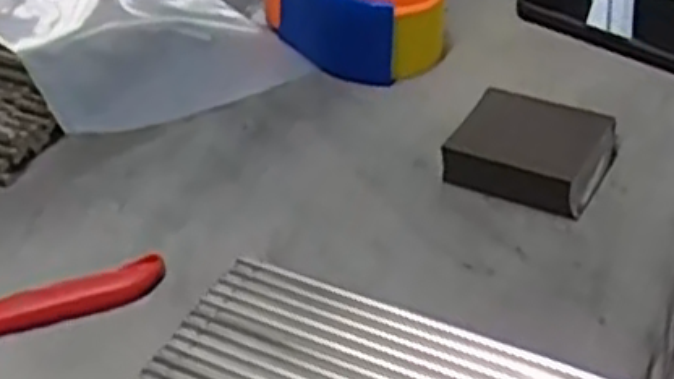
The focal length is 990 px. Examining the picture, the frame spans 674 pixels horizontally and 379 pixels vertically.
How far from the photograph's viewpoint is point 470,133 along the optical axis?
54.5 centimetres

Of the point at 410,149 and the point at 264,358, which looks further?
the point at 410,149

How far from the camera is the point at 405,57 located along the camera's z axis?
24.65 inches

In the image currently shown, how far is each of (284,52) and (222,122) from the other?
89 millimetres

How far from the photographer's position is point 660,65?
24.79 inches

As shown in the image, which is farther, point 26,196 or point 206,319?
point 26,196

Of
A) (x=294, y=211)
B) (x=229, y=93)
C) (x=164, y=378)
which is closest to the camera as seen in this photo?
(x=164, y=378)

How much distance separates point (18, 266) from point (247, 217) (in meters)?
0.121

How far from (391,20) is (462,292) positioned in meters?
0.199

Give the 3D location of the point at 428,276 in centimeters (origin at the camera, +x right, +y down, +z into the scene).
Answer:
(4.5, 4.3, 49.2)

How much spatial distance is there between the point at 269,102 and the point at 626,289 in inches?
10.21

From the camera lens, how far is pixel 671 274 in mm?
487

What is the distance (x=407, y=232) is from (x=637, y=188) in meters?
0.133

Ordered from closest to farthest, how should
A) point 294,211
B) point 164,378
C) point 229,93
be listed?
point 164,378 → point 294,211 → point 229,93

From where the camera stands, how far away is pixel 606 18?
2.340 ft

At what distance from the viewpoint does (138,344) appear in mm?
461

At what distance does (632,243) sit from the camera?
1.656ft

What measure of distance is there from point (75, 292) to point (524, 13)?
370mm

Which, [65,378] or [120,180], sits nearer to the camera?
[65,378]

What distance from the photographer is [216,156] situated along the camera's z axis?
580mm

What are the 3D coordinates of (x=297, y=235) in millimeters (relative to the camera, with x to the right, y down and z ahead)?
(-21, 24, 525)

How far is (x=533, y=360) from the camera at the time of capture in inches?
17.28

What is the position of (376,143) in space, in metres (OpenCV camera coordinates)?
(0.023, -0.027, 0.581)
